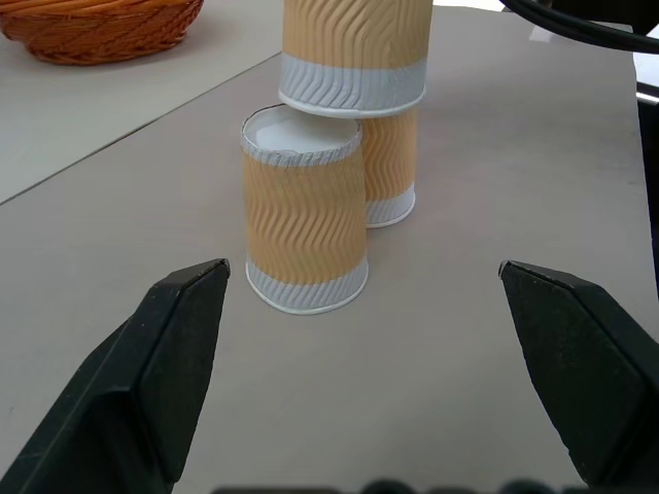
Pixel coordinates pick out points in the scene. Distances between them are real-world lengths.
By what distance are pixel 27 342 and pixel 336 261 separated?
0.15 m

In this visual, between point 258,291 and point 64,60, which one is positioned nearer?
point 258,291

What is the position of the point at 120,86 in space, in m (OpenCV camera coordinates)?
(-0.218, -0.169, 0.421)

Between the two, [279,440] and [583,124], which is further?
[583,124]

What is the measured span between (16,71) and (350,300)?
1.627 ft

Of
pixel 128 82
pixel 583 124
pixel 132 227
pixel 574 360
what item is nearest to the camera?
pixel 574 360

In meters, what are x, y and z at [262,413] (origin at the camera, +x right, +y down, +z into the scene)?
(-0.028, 0.068, 0.167)

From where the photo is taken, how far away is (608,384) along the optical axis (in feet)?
0.21

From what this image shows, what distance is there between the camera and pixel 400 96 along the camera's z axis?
0.17 meters

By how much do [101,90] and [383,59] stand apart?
37.5 cm

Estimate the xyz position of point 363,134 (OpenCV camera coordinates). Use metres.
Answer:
(0.019, -0.061, 0.218)

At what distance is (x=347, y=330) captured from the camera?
0.651ft

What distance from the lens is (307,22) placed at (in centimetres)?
15.3

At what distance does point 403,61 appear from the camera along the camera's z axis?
0.539ft

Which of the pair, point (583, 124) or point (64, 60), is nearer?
point (583, 124)

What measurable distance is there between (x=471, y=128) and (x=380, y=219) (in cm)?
15.9

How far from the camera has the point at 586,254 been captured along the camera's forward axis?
0.23m

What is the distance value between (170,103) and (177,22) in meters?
0.16

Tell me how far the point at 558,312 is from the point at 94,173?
0.32 m

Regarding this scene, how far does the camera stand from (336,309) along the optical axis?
208mm

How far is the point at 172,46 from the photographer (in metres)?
0.51

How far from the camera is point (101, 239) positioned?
0.25 m

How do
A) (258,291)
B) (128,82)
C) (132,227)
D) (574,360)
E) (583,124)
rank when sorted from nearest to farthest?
(574,360) < (258,291) < (132,227) < (583,124) < (128,82)
